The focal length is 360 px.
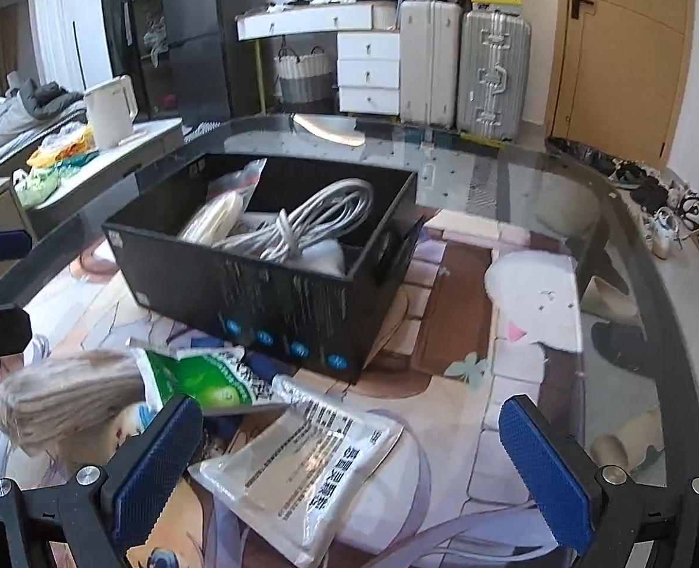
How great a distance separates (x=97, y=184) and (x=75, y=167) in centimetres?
17.2

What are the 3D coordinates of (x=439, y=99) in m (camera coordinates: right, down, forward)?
(0.461, -0.960, 1.666)

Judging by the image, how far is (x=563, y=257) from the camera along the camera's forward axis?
275 mm

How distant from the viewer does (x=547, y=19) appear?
57.56 inches

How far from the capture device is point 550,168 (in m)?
0.470

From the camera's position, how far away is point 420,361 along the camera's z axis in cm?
20.1

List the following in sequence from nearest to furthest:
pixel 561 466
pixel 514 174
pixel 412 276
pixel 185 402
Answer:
pixel 561 466
pixel 185 402
pixel 412 276
pixel 514 174

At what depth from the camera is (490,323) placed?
221 mm

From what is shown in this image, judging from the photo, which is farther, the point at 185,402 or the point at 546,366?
the point at 546,366

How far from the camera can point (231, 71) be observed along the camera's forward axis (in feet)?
6.319

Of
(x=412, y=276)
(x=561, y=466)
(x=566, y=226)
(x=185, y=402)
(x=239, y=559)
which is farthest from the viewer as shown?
(x=566, y=226)

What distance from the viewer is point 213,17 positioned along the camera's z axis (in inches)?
65.13

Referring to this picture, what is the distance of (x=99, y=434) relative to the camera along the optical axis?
0.133 m

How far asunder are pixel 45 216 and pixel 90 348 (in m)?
0.768

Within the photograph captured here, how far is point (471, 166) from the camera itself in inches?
17.63

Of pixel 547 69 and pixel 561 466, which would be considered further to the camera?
pixel 547 69

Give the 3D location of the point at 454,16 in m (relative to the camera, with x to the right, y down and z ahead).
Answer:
(0.502, -1.297, 1.351)

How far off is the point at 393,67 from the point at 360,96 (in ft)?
0.850

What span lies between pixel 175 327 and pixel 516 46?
1.823 metres

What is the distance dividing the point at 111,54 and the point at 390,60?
2.314 meters

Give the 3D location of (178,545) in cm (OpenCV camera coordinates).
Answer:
(-7.8, 11.7, 11.9)

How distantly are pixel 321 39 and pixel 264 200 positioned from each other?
2.276 metres

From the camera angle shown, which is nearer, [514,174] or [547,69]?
[514,174]
